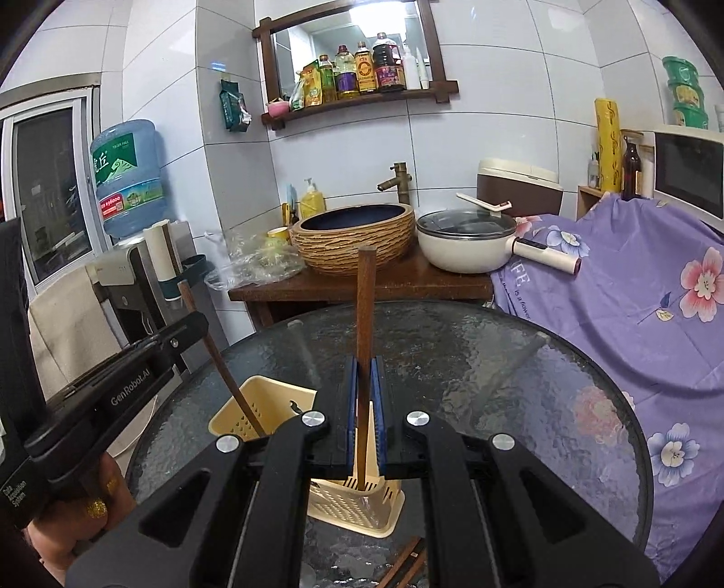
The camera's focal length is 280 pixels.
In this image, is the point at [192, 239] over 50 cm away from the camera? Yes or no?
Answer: yes
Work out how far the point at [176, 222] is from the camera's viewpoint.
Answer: 79.3 cm
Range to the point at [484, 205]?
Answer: 66.4 cm
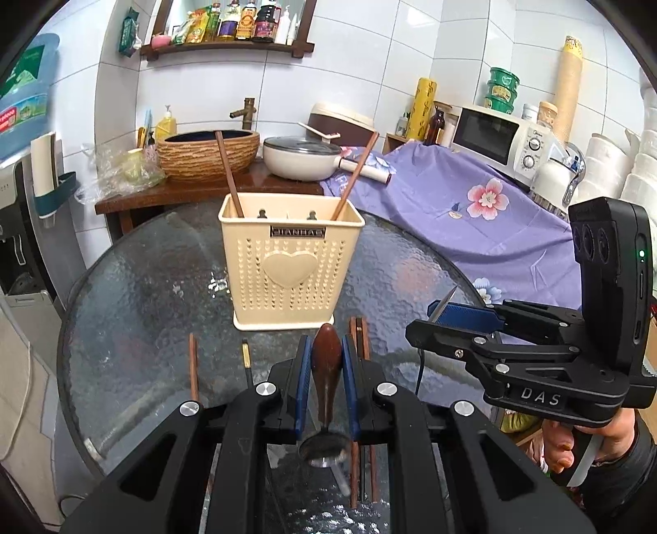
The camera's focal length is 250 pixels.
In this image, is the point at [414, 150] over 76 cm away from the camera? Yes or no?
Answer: yes
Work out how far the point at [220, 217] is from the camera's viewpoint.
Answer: 21.2 cm
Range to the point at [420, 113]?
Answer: 99.4 cm
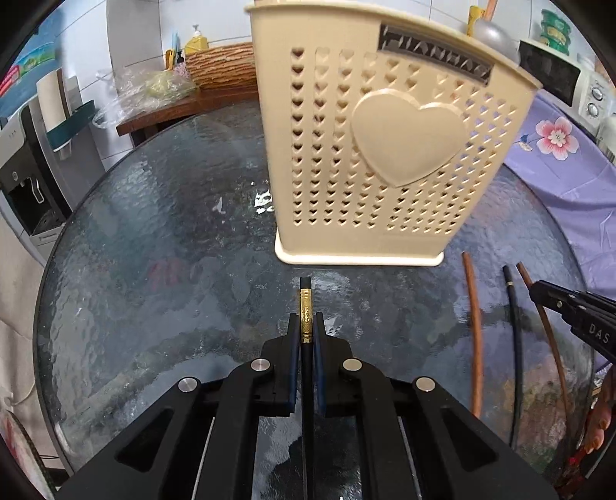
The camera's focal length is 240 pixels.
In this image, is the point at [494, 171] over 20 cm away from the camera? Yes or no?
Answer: no
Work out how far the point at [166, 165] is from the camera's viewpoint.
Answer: 26.2 cm
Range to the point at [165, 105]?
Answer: 48.7 cm
